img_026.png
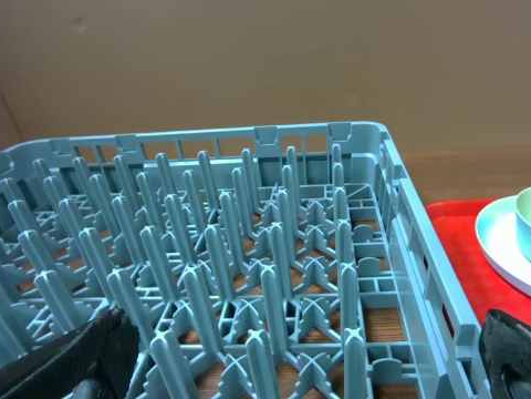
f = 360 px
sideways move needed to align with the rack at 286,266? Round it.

Maybe 2 cm to the left.

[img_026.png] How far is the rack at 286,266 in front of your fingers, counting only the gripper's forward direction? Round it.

Around 17 cm to go.

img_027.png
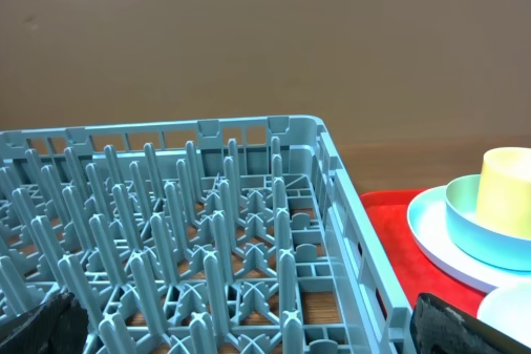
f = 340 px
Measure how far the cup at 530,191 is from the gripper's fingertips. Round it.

32 cm, roughly.

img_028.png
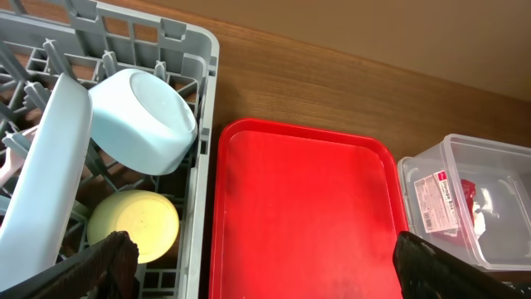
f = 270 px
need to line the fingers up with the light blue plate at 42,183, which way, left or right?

Left, I think.

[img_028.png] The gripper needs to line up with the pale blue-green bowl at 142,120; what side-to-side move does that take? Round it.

Just about 11 cm to the left.

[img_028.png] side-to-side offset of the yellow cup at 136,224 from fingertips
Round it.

I'd say 10 cm to the left.

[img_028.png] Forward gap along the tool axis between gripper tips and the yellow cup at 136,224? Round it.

About 10 cm.

